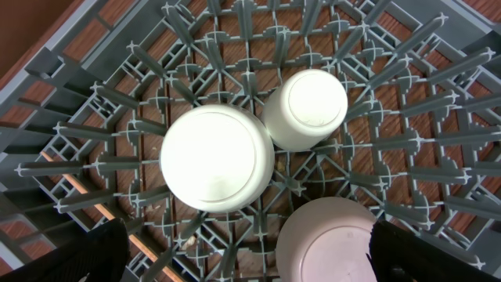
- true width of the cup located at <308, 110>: 0.059m
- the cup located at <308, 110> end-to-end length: 0.089m
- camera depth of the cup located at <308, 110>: 0.212m
